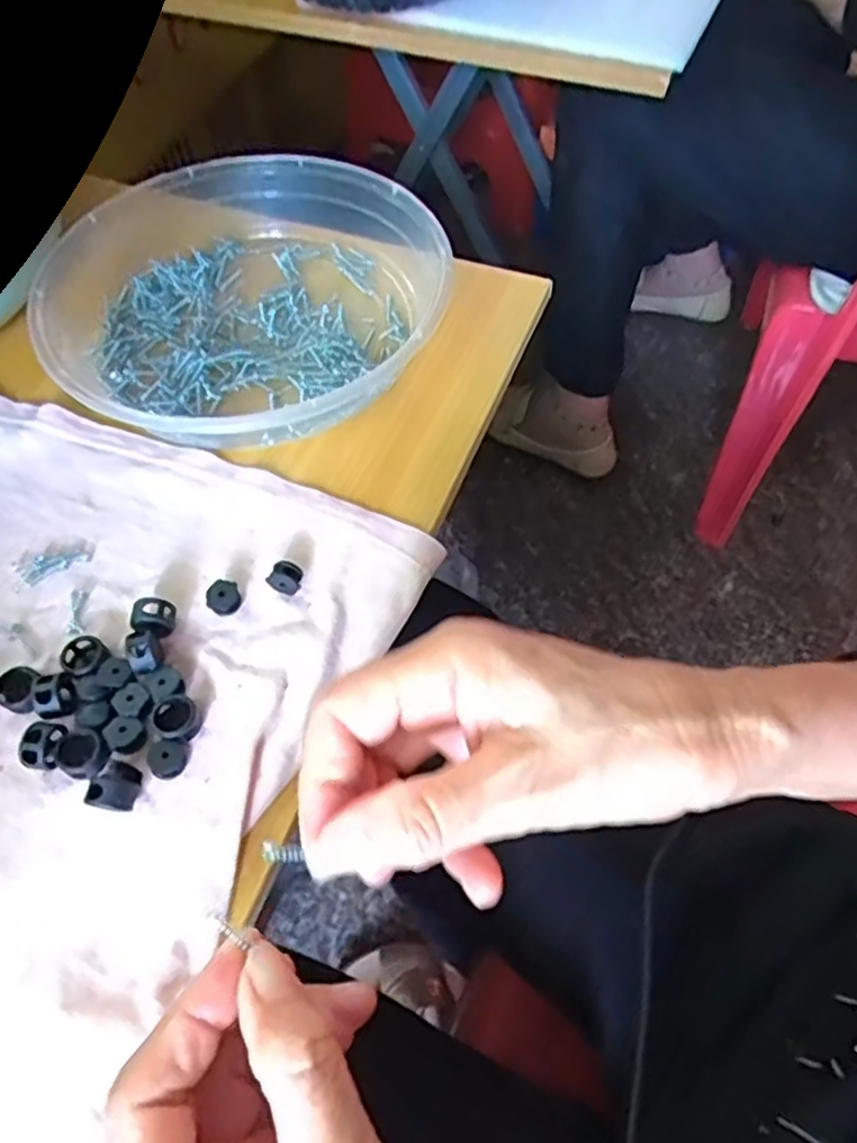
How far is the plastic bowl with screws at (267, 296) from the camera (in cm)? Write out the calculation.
Opposite edges: (26, 301), (446, 301)
Physical size ≈ 22.2 cm
Apparent size = 446 − 26 = 420 px
Focal length ≈ 750 px
Distance = focal length × physical size ÷ apparent size = 750 × 22.2 ÷ 420 = 39.6 cm
